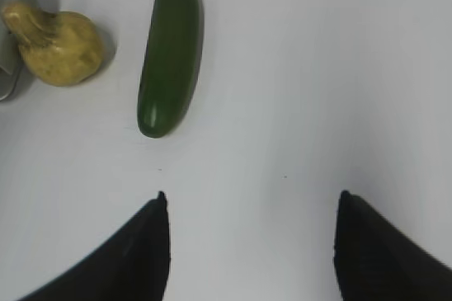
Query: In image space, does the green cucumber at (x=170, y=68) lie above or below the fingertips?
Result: In the 2D image, the green cucumber at (x=170, y=68) is above the fingertips.
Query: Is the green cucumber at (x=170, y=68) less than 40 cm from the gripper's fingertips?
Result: Yes
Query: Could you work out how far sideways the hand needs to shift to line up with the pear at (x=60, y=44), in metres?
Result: Roughly 0.165 m left.
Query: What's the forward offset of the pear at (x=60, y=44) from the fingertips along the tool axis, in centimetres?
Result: 26.9 cm along the approach axis.
